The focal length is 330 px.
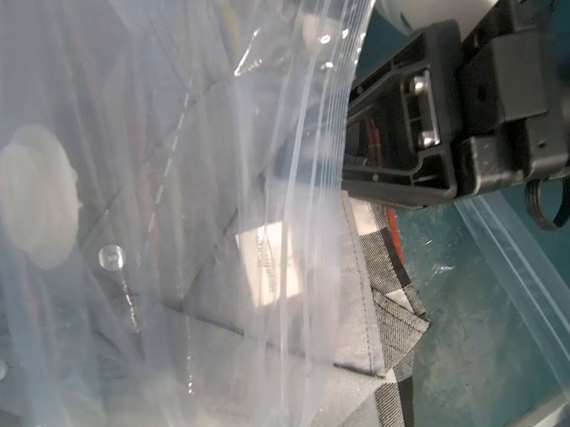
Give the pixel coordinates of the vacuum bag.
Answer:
(143, 88)

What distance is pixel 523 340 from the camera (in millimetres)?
244

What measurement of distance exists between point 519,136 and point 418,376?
0.592 feet

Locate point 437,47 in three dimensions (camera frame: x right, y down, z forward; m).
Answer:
(0.065, -0.065, 0.142)

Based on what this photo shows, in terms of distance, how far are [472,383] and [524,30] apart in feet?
0.726

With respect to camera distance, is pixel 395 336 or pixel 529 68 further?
pixel 395 336

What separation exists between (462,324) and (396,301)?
0.090m

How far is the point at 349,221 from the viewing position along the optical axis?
18.4 centimetres

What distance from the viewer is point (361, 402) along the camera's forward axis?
171 millimetres

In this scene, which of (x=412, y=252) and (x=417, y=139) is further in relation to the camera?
(x=412, y=252)

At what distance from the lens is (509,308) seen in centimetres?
24.5

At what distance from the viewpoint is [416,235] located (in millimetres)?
243

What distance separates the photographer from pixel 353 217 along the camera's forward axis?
0.185 m

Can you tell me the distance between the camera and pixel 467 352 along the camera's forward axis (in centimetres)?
23.9

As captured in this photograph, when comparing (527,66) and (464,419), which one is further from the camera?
(464,419)

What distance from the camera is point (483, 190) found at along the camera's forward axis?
13.2 cm

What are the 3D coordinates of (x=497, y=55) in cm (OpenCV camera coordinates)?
(7.7, -5.3, 12.1)

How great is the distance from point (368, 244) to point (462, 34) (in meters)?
0.103
